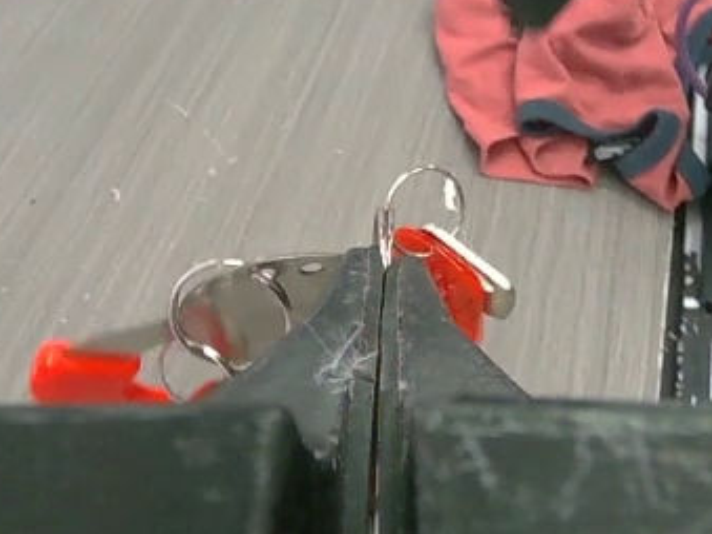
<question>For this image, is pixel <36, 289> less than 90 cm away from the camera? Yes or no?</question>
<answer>Yes.</answer>
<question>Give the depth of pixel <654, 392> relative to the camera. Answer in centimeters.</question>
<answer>47 cm.</answer>
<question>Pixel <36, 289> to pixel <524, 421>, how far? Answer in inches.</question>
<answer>23 in.</answer>
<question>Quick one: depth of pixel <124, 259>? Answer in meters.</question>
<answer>0.58 m.</answer>
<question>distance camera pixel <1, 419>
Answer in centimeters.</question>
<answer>4 cm.</answer>
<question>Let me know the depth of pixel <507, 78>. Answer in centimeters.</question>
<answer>59 cm.</answer>
